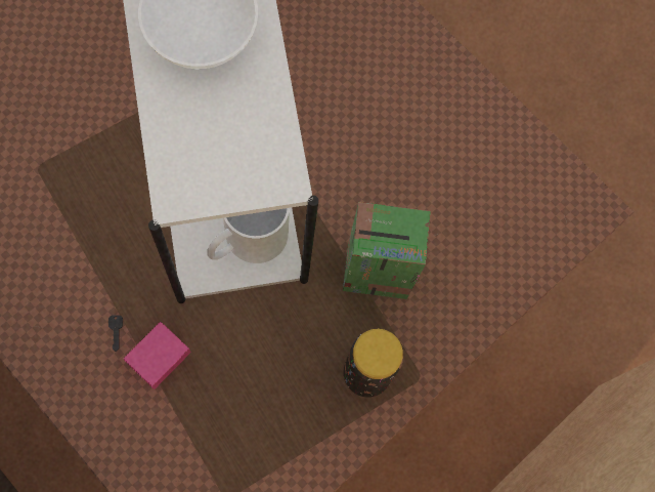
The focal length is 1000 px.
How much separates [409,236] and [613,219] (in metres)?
0.363

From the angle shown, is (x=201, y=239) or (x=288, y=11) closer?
(x=201, y=239)

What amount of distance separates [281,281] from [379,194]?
186mm

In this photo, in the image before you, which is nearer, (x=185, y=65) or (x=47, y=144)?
(x=185, y=65)

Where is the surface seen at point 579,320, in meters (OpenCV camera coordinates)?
(0.508, 0.149, 2.015)

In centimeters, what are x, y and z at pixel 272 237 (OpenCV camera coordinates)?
(-6.8, -1.1, 124.1)

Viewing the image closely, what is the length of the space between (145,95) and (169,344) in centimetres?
36.1

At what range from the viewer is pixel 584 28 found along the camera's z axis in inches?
86.98

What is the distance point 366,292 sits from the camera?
4.371 ft

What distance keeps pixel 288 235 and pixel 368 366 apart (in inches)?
10.06

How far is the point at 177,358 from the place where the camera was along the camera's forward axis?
1.275 metres

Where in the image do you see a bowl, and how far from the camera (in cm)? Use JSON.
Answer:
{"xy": [198, 30], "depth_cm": 108.3}

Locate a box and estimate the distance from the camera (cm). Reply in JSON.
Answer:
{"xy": [157, 355], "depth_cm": 127.5}

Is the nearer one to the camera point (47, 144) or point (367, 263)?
point (367, 263)

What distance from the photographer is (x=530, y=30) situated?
220.1 centimetres

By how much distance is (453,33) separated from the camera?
86.17 inches

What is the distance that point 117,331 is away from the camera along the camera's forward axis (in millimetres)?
1305

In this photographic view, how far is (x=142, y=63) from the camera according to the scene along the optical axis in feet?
3.518

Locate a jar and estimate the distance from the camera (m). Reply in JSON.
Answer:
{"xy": [373, 362], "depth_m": 1.166}

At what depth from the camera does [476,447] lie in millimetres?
1930
